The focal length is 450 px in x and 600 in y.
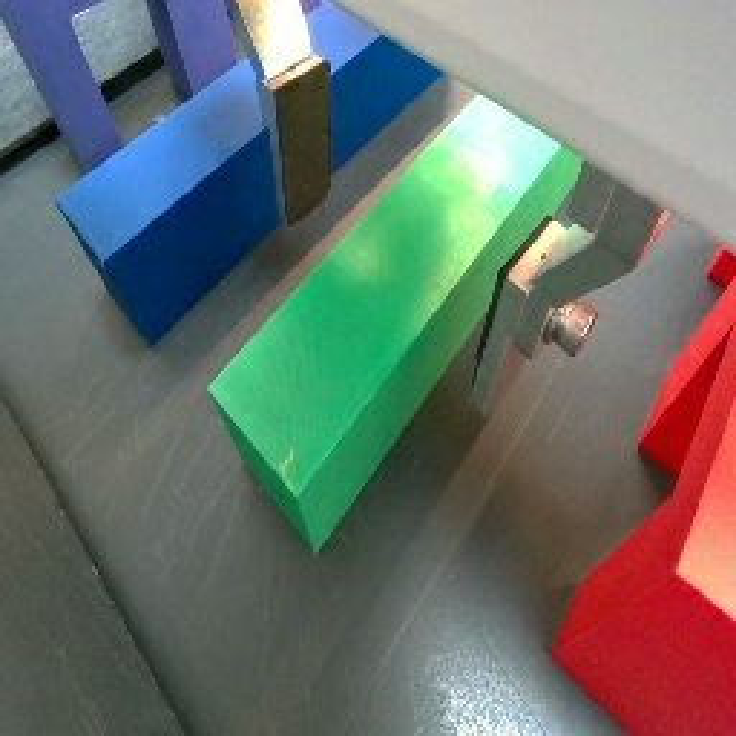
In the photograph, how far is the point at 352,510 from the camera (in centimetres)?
14.7

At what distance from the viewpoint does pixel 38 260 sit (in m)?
0.20

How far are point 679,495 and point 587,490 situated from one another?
0.06 meters

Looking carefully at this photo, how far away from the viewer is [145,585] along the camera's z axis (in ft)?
0.46

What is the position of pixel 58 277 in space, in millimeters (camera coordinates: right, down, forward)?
(-133, -31, 198)

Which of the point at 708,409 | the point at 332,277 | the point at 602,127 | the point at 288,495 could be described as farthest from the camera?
the point at 332,277

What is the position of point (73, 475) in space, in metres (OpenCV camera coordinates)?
(-0.100, 0.028, 0.157)

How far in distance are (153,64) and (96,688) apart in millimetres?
259

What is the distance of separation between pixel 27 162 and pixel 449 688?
0.893ft

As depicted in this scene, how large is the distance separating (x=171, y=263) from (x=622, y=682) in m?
0.17

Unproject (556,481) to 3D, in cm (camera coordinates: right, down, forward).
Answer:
(6.5, 2.7, 14.7)

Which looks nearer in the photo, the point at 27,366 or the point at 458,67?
the point at 458,67

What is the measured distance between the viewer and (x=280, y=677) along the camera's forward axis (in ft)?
0.42

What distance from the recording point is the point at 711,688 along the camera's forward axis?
8.0 centimetres

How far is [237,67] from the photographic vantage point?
0.19 meters

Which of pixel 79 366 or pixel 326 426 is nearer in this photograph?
pixel 326 426

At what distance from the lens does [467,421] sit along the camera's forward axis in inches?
6.23

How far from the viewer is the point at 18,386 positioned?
17.4cm

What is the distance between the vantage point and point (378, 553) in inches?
5.52

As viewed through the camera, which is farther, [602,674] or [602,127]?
[602,674]

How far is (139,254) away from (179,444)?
0.171 feet

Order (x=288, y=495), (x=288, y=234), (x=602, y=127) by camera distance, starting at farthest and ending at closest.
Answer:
1. (x=288, y=234)
2. (x=288, y=495)
3. (x=602, y=127)

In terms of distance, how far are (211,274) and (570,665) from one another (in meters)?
0.16
